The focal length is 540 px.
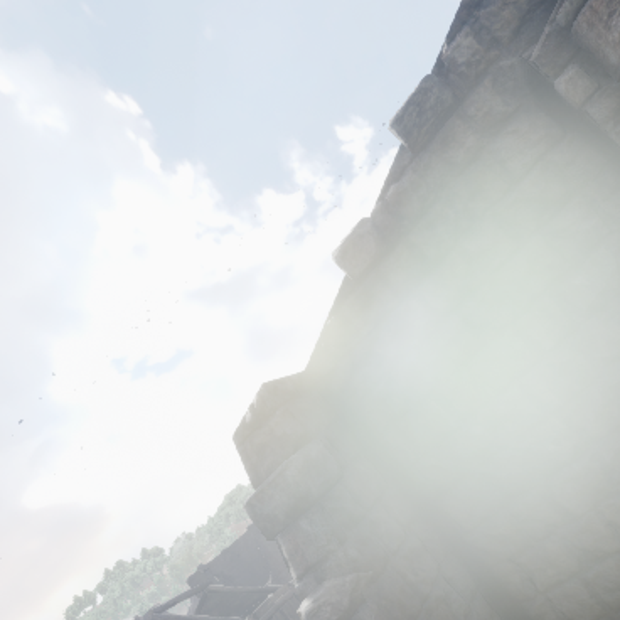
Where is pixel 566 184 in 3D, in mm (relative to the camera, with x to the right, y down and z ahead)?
(2389, -1145, 4818)

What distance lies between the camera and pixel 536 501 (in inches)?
208

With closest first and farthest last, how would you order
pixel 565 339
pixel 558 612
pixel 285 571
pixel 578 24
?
1. pixel 578 24
2. pixel 565 339
3. pixel 558 612
4. pixel 285 571

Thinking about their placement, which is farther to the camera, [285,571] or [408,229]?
[285,571]

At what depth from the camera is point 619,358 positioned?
187 inches

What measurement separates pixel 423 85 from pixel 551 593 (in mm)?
5392

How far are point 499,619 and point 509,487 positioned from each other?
56.3 inches

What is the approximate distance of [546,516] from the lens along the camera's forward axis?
5.26m

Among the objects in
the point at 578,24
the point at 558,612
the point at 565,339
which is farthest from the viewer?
the point at 558,612

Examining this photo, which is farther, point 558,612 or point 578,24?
point 558,612

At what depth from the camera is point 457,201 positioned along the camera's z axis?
17.6 ft

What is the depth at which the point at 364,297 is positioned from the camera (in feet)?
19.8

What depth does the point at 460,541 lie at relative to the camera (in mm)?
5794

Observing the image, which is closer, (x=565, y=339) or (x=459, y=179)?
(x=565, y=339)

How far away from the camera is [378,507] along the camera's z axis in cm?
556

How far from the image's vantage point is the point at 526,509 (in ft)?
17.6

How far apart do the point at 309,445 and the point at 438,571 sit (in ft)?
6.24

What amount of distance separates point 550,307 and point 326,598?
134 inches

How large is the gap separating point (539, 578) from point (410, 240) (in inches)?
152

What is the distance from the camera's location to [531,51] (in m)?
4.76

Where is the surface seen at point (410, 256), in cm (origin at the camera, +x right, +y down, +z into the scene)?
(111, -55, 570)

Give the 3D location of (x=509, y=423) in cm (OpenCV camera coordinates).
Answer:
(210, 118, 534)

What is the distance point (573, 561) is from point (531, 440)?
1.33 meters
